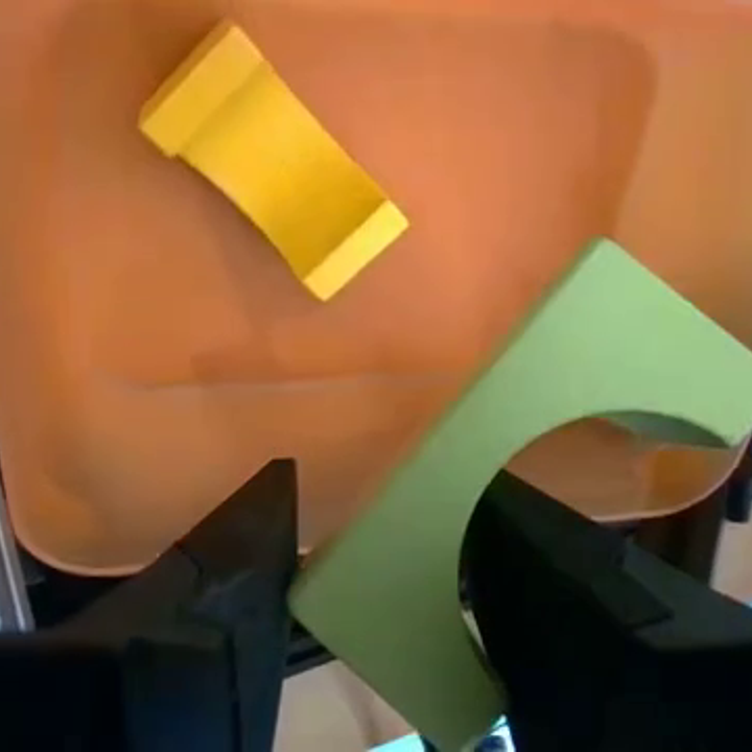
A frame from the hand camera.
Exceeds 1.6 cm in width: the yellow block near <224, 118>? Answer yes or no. Yes
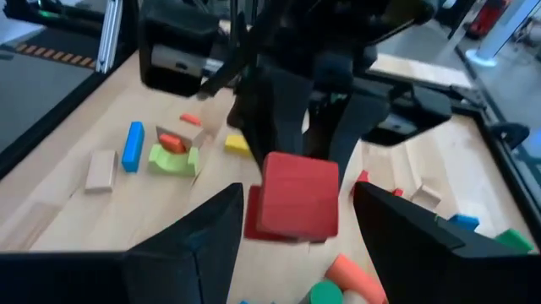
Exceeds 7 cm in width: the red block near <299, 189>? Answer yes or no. No
